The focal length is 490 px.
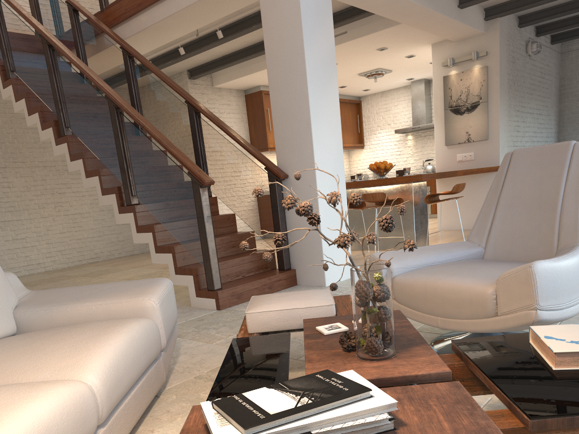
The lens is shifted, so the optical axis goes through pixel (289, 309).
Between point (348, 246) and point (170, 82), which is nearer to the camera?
point (348, 246)

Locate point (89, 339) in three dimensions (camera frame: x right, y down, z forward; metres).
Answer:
(-0.76, 0.12, 1.88)

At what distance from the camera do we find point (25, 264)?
8.09 meters

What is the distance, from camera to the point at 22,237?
801 centimetres

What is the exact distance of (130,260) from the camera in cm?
867

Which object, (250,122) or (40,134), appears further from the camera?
(250,122)

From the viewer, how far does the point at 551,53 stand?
28.7 feet

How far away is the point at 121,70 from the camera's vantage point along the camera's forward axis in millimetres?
5687

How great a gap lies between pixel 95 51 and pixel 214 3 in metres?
1.75

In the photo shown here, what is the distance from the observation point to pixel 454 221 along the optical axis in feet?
25.9

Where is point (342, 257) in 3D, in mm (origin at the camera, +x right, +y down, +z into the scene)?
(508, -494, 4736)

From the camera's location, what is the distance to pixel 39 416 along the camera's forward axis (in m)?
1.29

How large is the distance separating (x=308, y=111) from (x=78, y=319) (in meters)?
2.81

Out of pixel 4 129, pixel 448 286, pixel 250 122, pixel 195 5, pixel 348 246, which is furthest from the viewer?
pixel 250 122

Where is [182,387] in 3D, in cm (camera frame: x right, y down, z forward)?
(-54, 40, 249)

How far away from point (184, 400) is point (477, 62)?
7008 millimetres

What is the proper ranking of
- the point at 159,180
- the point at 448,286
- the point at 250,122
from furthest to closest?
the point at 250,122 → the point at 159,180 → the point at 448,286

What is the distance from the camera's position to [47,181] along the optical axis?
824cm

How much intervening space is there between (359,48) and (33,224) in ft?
19.2

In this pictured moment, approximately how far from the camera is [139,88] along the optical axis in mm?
5550

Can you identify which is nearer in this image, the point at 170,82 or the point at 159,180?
the point at 159,180

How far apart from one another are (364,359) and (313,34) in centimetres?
366

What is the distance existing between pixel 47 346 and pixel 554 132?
10.1 m
